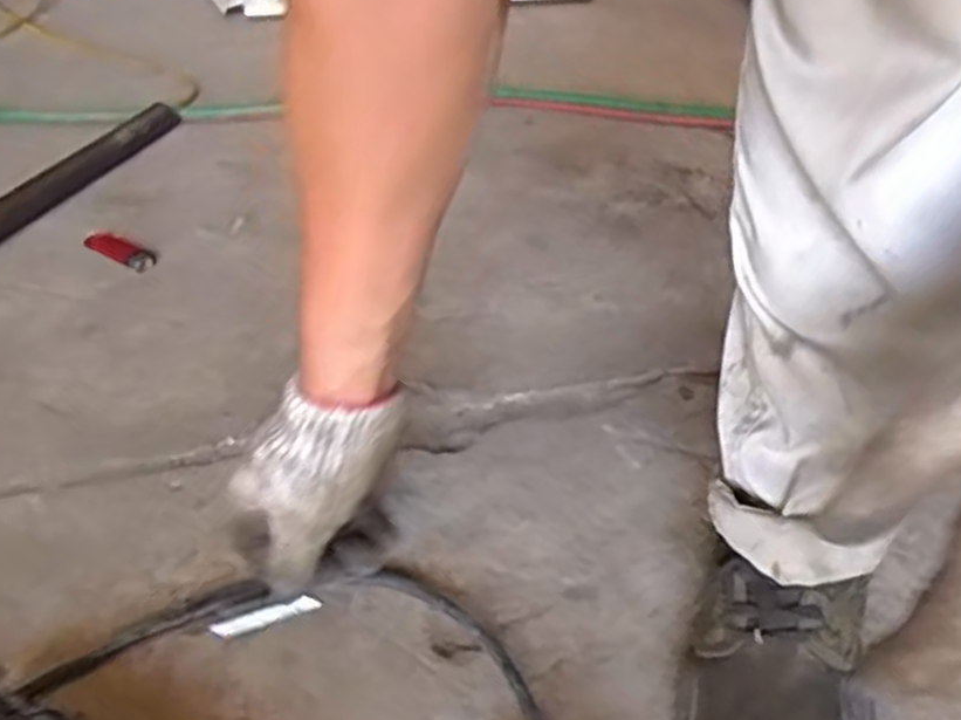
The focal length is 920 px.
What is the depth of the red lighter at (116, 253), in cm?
87.7
